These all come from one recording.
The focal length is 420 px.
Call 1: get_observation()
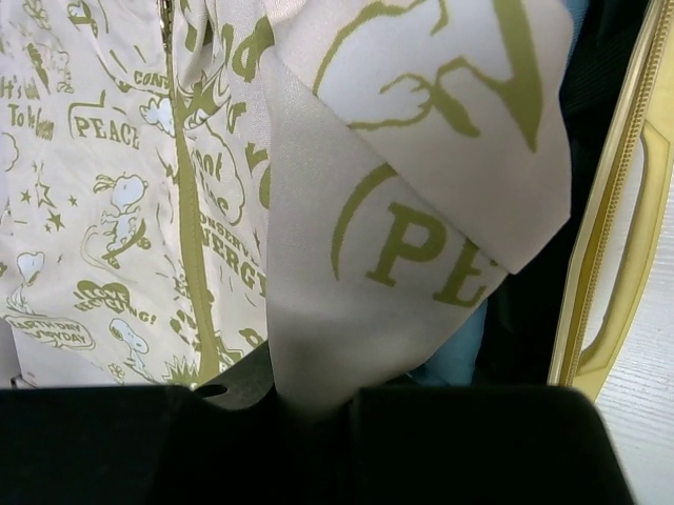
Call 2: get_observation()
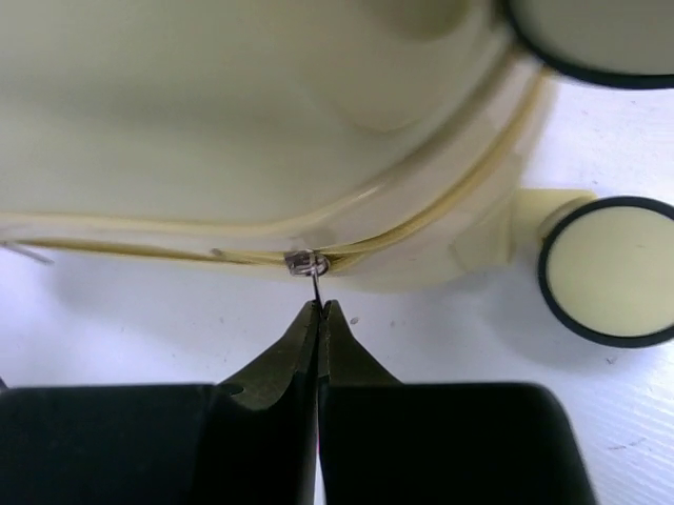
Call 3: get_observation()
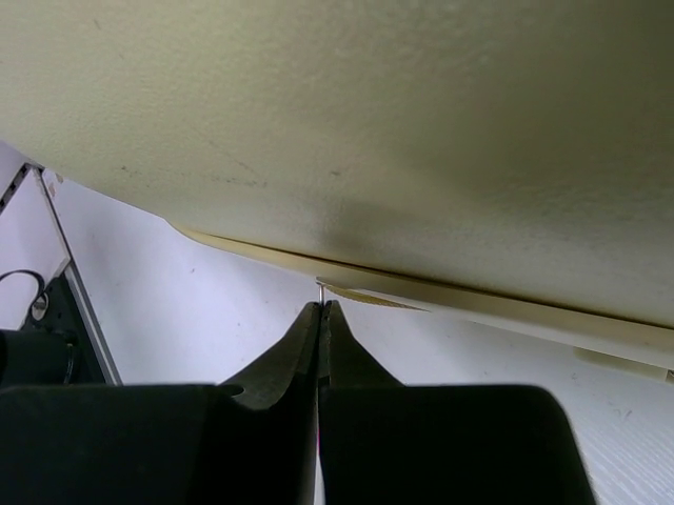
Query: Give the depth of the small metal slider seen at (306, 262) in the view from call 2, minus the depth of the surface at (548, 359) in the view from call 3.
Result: -2.0 inches
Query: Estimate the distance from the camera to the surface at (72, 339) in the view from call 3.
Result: about 15.1 inches
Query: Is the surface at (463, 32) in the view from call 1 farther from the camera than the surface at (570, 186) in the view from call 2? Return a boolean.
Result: false
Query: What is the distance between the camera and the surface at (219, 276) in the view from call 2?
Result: about 12.2 inches
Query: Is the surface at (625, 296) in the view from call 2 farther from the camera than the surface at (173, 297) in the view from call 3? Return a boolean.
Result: false
